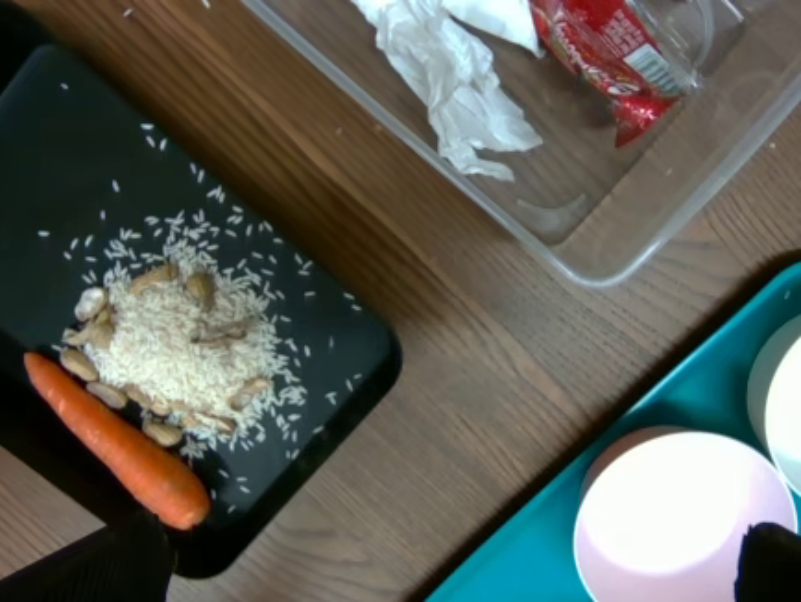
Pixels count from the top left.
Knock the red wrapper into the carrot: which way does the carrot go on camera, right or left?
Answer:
left
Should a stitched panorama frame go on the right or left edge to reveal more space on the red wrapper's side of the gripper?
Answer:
right
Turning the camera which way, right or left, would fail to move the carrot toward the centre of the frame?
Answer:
right
